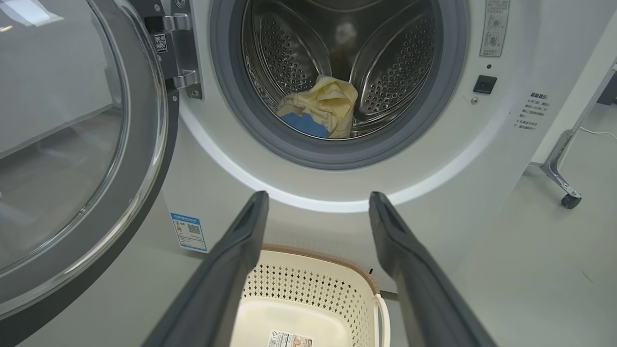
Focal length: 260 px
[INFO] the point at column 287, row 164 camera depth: 443 mm
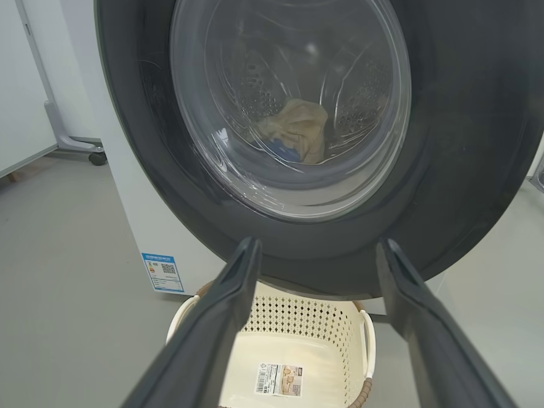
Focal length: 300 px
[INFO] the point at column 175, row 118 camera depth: 435 mm
